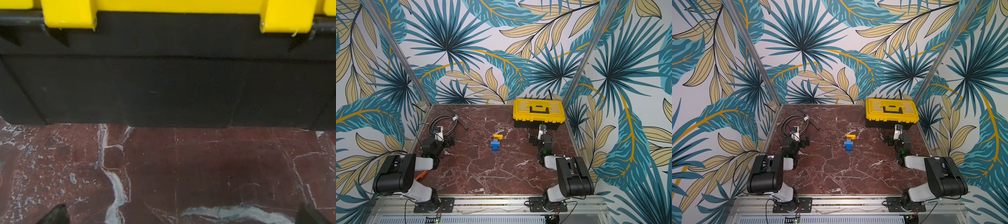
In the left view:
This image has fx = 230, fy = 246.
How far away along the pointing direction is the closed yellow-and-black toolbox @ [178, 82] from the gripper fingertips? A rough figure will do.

~9 centimetres

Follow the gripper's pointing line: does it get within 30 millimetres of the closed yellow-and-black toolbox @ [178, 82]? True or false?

true

